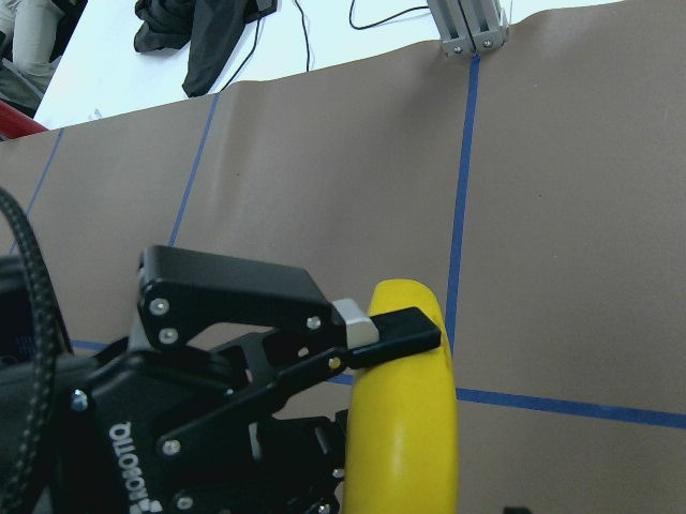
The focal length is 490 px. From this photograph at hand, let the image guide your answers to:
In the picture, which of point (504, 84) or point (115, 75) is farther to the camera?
point (115, 75)

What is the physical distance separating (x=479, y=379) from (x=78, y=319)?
22.52 inches

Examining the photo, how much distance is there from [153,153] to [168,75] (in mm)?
340

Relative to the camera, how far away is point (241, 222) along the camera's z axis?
2.054ft

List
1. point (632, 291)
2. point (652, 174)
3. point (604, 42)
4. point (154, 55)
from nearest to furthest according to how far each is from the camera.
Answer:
1. point (632, 291)
2. point (652, 174)
3. point (604, 42)
4. point (154, 55)

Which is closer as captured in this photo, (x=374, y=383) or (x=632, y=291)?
(x=374, y=383)

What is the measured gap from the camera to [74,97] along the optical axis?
119.1 centimetres

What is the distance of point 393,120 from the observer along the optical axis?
571 mm

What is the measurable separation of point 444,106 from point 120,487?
0.494 m

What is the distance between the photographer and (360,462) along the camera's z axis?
0.508 feet

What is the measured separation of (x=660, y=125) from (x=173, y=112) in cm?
67.0

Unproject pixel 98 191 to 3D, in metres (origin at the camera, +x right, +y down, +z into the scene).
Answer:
(-0.403, -0.105, 0.812)

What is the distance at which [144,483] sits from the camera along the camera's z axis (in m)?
0.152

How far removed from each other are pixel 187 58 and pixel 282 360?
39.38 inches

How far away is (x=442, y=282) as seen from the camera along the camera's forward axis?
470mm

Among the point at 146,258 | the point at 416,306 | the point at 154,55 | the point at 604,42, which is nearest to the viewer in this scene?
the point at 146,258

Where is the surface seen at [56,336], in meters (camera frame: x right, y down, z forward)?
(-0.087, 0.025, 0.150)

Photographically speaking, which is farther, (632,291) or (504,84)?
(504,84)

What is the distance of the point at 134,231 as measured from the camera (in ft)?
2.379

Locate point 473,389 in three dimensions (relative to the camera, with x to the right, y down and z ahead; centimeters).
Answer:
(11.0, 11.4, 42.0)

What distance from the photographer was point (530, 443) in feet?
1.261

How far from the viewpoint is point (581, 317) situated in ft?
1.320

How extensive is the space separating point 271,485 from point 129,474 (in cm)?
4.7
